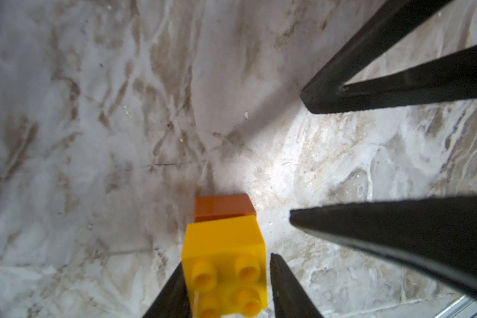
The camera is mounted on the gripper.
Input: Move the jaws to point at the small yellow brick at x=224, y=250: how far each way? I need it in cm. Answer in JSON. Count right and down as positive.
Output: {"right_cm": -0.3, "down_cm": -2.7}
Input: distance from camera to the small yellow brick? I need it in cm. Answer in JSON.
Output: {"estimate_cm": 7.0}
